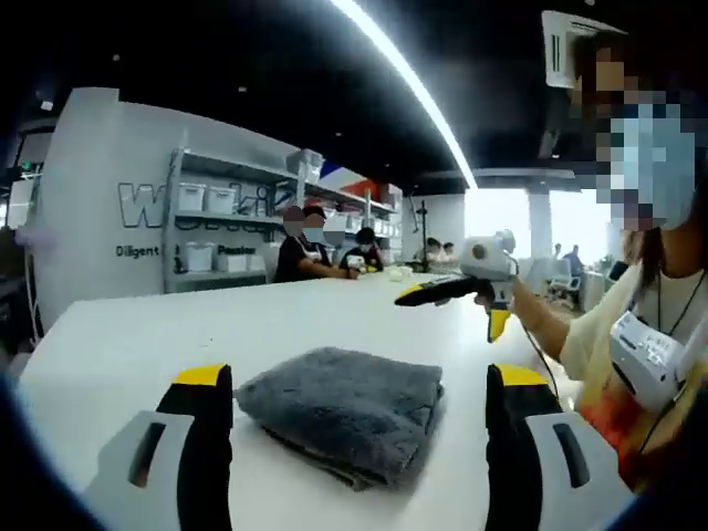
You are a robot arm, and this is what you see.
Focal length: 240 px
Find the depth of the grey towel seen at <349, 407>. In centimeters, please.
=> 17.0 centimeters.
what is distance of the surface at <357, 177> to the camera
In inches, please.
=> 192.3 inches.
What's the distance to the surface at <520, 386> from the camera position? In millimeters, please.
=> 66 millimeters.
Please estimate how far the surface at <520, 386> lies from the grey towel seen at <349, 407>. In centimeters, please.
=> 14.4 centimeters.
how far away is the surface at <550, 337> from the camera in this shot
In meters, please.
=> 0.292 meters.
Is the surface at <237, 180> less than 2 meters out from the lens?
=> No.
